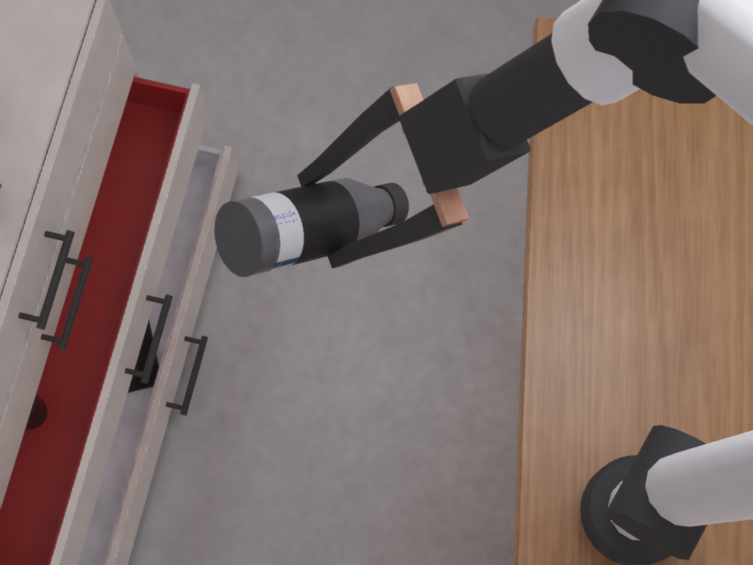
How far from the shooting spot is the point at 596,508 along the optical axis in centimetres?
117.4

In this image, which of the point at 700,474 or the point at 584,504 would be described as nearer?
the point at 700,474

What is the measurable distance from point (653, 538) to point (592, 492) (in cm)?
14.1

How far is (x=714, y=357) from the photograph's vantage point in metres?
1.25

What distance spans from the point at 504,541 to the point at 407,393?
0.918ft

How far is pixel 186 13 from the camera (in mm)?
2337

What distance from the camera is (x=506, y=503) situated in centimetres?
211.5

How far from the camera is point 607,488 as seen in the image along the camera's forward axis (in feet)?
3.87

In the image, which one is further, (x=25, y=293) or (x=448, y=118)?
(x=25, y=293)

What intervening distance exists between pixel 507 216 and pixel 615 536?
1123 mm

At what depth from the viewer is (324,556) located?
2.09 meters

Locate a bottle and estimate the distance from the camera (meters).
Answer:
(303, 223), 0.872 meters

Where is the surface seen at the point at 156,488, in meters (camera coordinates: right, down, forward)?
(-0.347, 0.324, 2.119)

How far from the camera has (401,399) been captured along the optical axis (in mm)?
2158

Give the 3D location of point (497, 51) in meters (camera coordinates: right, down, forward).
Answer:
(0.209, -0.399, 2.320)

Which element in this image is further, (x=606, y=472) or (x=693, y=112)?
(x=693, y=112)

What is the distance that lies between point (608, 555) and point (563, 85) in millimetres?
585

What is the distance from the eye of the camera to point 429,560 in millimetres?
2091
